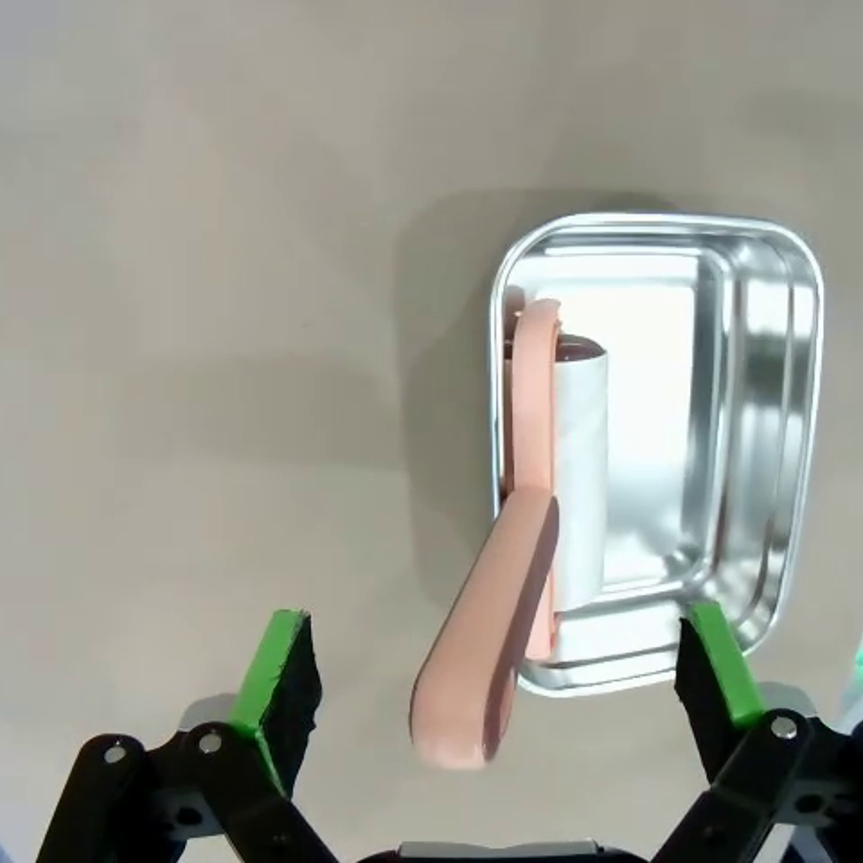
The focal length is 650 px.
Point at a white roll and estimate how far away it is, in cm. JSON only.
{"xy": [583, 360], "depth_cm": 21.9}
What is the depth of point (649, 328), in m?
0.268
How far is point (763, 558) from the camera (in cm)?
26.7
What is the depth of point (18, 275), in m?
0.214
